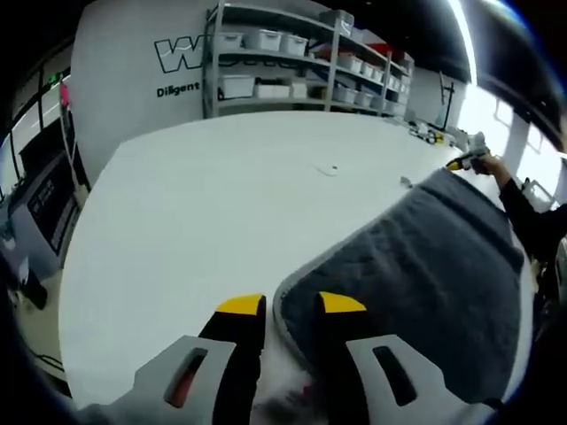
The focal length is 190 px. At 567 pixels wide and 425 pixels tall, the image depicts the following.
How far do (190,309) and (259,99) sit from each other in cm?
216.6

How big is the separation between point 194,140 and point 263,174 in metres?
0.283

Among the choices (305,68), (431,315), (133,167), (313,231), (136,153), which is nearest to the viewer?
(431,315)

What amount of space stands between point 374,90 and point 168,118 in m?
3.988

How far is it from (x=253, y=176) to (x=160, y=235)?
16.5 cm

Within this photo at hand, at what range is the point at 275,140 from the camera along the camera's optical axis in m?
0.439

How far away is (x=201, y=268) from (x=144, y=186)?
0.700 ft

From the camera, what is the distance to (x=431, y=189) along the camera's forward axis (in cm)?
31.3

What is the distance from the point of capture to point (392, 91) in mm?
3379

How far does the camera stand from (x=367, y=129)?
2.273 ft

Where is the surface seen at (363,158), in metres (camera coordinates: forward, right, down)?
(0.400, 0.180, -0.123)

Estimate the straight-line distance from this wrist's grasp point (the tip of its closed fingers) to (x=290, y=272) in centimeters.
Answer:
3.8

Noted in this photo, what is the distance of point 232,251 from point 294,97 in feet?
8.351

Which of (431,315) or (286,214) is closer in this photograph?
(431,315)

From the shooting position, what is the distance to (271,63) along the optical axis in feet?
6.591

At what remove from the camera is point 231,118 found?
2.155 feet

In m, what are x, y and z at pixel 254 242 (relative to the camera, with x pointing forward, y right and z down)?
(0.186, -0.032, 0.031)

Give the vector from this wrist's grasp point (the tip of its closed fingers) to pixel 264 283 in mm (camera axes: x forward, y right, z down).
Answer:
(26, -16, 10)

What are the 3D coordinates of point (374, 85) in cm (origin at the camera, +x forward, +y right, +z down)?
(309.5, 191.8, -275.8)

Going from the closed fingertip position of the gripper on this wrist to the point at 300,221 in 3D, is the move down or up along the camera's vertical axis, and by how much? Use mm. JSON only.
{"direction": "up", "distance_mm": 39}

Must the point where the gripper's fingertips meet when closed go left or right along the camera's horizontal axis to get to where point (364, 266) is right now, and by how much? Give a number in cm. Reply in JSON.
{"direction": "right", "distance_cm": 7.5}

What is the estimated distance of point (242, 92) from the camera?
5.865ft

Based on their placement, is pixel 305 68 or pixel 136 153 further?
pixel 305 68

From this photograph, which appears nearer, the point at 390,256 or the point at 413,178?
the point at 390,256

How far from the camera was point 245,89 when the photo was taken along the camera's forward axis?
1790 mm

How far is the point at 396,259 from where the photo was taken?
164 millimetres

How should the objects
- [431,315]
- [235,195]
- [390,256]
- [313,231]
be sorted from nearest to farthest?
1. [431,315]
2. [390,256]
3. [313,231]
4. [235,195]
